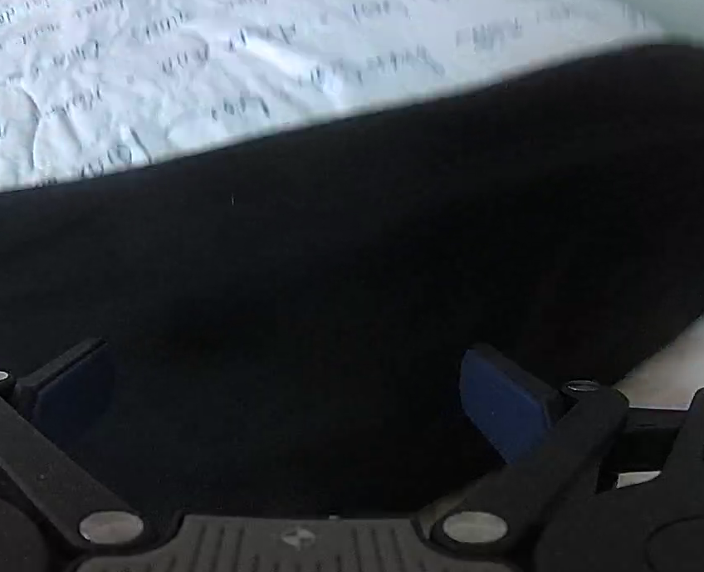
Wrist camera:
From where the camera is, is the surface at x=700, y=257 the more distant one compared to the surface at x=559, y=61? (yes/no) No
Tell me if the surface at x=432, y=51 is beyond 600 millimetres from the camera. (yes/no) No
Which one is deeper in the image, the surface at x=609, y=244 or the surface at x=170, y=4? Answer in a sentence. The surface at x=170, y=4 is further away.
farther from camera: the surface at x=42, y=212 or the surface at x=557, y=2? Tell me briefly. Farther: the surface at x=557, y=2
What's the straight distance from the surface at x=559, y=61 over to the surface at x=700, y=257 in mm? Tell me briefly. About 132 millimetres, straight-line.
